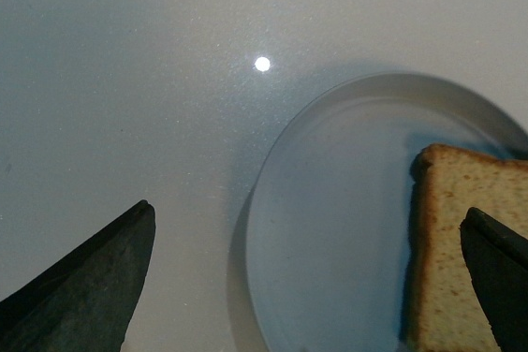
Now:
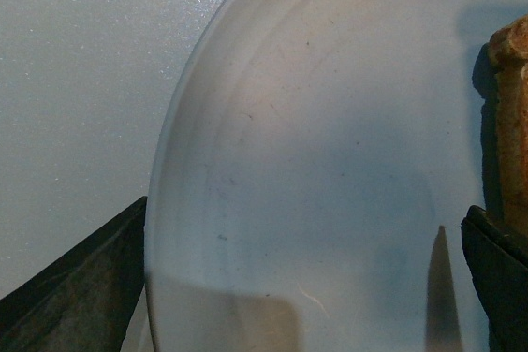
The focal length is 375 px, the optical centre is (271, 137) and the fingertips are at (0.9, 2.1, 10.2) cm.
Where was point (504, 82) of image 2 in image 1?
[423, 174]
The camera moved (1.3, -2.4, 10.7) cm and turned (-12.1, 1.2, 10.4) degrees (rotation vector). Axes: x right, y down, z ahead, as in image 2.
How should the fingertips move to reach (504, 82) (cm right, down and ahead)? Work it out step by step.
Match in image 1: (423, 174)
Lens distortion: small
With the camera's turn undone = (423, 174) rotated by (12.1, -1.2, -10.4) degrees = (412, 67)
Disparity in x = 412 - 504 = -92 px
Pixels from centre = 412 - 271 = 141 px
Depth = (focal length * move right - pixels from centre * move ahead) / disparity = (375 * 1.3 - 141 * 10.7) / (-92) = (487.5 - 1508.7) / (-92) = -1021.2 / (-92) = 11.1 cm
Right of the camera = (x - centre x) * depth / focal length = (504 - 271) * 11.1 / 375 = 6.9 cm
Down from the camera = (y - centre y) * depth / focal length = (82 - 137) * 11.1 / 375 = -1.6 cm
From the fingertips = (right, down, depth) - fingertips = (6.9, -1.6, 11.1) - (0.9, 2.1, 10.2) = (6.0, -3.7, 0.9) cm
Would closing now pinch that exact spot? no
